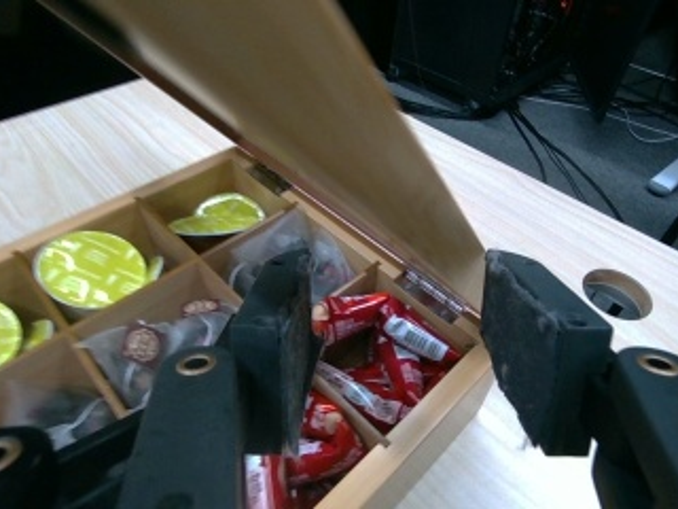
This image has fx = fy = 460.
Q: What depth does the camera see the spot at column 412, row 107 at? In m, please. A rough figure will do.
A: The depth is 1.73 metres.
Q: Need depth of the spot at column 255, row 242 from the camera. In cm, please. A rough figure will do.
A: It's roughly 27 centimetres from the lens.
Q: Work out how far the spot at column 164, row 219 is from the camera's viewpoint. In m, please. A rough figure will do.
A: That's 0.31 metres.
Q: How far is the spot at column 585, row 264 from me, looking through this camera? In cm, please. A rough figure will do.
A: Depth: 36 centimetres.
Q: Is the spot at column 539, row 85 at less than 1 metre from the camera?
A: No
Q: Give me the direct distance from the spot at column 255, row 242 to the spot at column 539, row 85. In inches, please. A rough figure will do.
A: Roughly 77 inches.
